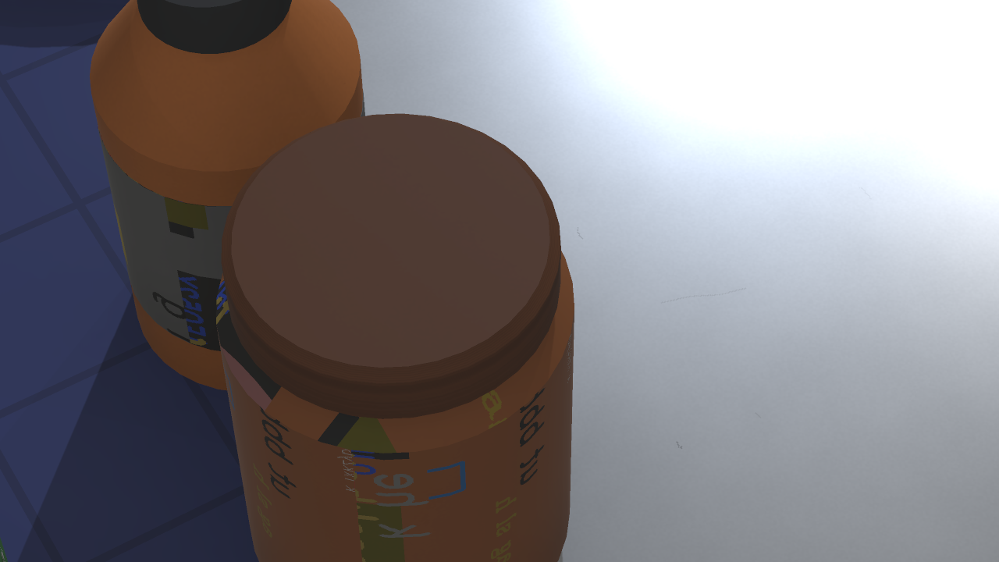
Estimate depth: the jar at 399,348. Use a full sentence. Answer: Relative to the camera, the jar at 399,348 sits at a depth of 45.2 centimetres.
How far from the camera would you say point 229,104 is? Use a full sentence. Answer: Point 229,104 appears at a camera distance of 50.0 centimetres.
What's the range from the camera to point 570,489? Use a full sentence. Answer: Looking through the camera, point 570,489 is about 53.2 centimetres away.
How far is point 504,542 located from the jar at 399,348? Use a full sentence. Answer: The segment joining point 504,542 and the jar at 399,348 has a length of 6.4 centimetres.
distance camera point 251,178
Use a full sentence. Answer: The camera sees point 251,178 at a depth of 47.7 centimetres.
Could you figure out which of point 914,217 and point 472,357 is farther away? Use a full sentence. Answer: Of point 914,217 and point 472,357, the one sitting further away is point 914,217.
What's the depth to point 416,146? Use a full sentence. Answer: From the lens, point 416,146 is about 47.9 centimetres away.
